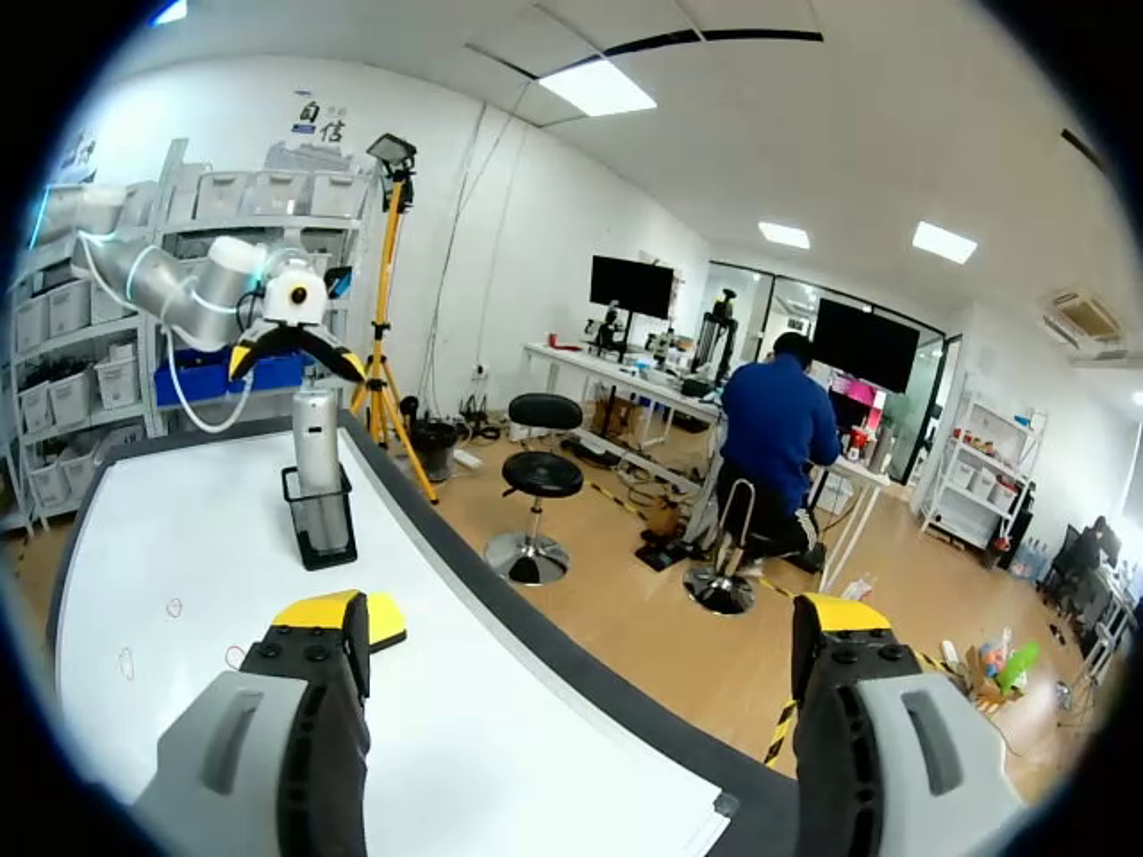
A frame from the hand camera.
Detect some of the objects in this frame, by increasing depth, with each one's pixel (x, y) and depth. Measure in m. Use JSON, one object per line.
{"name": "white storage bin", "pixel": [338, 195], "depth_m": 1.271}
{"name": "blue storage bin", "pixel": [274, 372], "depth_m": 1.327}
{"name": "black monitor", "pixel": [879, 350], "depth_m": 1.447}
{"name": "black stool", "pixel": [531, 557], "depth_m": 1.595}
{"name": "yellow tripod", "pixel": [381, 391], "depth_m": 1.780}
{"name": "black monitor", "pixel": [645, 290], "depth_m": 2.365}

